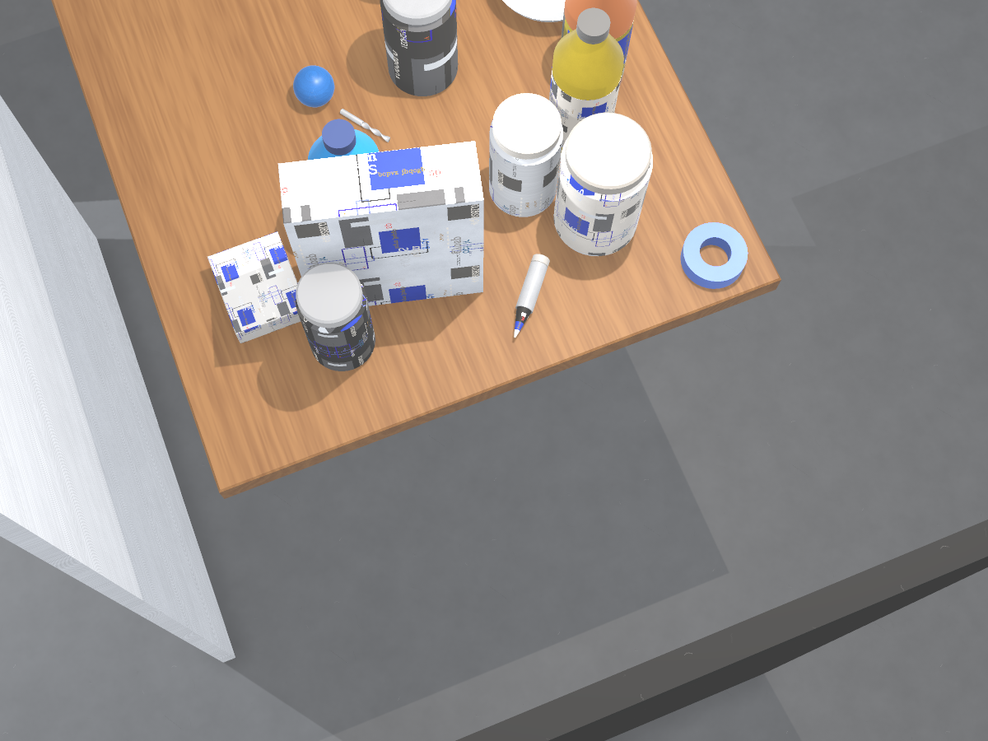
What's the depth of the marker at (530,290) in this frame, in meters? Tell me briefly. 1.27 m from the camera.
For the log: distance between the bottle at (586,71) and pixel (571,379), in meters? Answer in a sentence. I get 0.99 m.
Camera-to-pixel (840,575) range, in meters? Tell me briefly. Roughly 2.05 m.
Need depth of the bottle at (586,71) from the camera. [meters] Answer in a sentence. The depth is 1.20 m.
Between the jar at (335,316) and pixel (571,379), which is nearer the lens? Tell me briefly. Should be the jar at (335,316).
